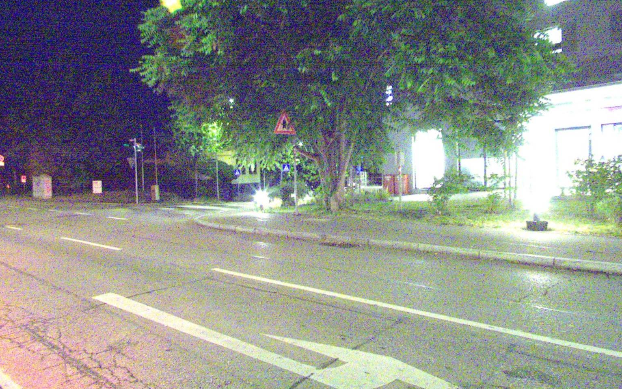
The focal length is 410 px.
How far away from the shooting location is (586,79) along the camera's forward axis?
17853 mm

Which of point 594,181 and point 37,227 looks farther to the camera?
point 37,227

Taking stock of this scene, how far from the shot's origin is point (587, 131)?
59.4ft

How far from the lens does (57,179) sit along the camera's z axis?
29.6 m

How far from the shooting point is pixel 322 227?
1012cm

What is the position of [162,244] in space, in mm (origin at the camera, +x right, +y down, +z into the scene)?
(-3204, 1055, 8703)

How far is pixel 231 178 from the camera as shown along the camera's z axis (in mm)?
39631

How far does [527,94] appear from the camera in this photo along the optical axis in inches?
437

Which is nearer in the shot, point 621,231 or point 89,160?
point 621,231

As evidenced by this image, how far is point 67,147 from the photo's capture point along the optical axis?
27.8 m

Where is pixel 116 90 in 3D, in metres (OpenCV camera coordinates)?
(-14.84, -7.74, 30.30)

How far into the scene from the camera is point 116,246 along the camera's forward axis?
342 inches

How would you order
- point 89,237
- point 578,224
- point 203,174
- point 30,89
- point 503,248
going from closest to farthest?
point 503,248, point 578,224, point 89,237, point 30,89, point 203,174

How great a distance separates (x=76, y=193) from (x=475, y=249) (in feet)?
101

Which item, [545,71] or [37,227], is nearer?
[545,71]

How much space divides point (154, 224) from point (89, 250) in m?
4.95

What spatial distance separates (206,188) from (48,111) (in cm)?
1429

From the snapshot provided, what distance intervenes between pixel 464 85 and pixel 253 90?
605cm

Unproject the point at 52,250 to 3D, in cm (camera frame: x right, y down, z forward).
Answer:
(-546, 114, 849)

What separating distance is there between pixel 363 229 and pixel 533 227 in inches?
144

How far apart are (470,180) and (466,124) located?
1.78 meters

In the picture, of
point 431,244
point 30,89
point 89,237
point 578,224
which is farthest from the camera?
point 30,89

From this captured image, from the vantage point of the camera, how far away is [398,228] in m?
9.45
